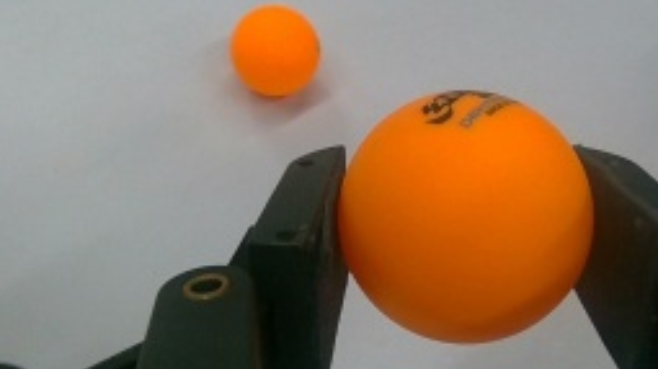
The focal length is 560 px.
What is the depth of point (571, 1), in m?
0.332
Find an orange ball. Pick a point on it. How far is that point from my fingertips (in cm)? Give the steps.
Where the fingertips would meet: pixel (450, 196), depth ≈ 11.2 cm
Orange ball: pixel (272, 45), depth ≈ 24.2 cm
Ahead = object depth - fingertip depth = 24.2 - 11.2 = 13.0 cm
Right of the fingertips ≈ -6.5 cm
Down from the fingertips ≈ -6.3 cm
Straight-line distance = sqrt(ahead^2 + right^2 + down^2) = sqrt(13.0^2 + (-6.5)^2 + (-6.3)^2) = 15.8 cm
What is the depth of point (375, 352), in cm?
21.5
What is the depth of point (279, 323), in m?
0.077
